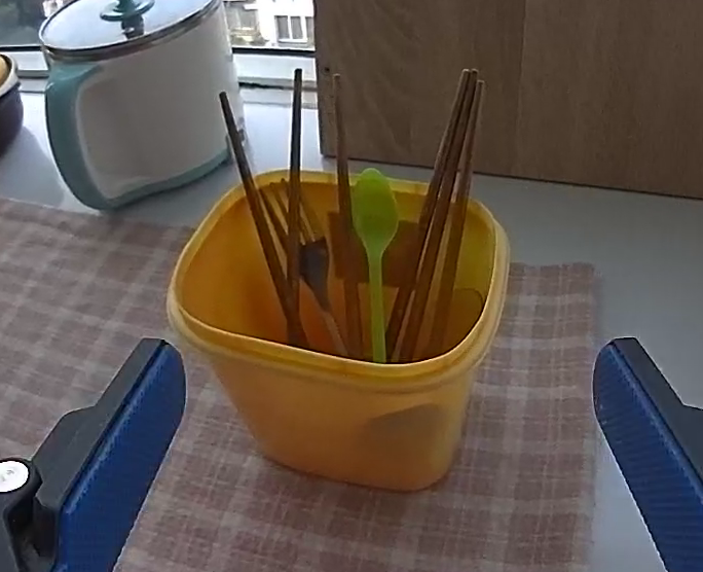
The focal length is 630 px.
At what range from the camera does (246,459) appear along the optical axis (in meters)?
0.368

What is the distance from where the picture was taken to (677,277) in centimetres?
43.2

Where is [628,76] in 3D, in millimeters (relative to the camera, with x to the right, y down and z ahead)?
(217, -158, 441)

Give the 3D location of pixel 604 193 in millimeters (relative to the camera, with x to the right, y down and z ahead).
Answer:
(215, -74, 503)

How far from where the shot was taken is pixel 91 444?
0.091 m

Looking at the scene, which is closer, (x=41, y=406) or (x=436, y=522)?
(x=436, y=522)

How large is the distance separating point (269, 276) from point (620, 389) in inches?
10.44

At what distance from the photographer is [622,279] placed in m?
0.438

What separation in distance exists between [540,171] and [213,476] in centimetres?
35.7

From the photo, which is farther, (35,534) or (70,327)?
(70,327)

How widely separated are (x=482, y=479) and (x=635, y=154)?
30.2 cm

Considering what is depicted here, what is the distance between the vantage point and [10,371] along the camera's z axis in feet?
1.370

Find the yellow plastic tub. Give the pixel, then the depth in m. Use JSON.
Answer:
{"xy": [339, 368], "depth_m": 0.241}

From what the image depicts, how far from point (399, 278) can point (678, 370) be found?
200 mm

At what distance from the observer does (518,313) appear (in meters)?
0.425

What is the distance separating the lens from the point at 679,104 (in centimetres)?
44.1

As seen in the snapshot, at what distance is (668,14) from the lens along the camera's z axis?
0.400 m
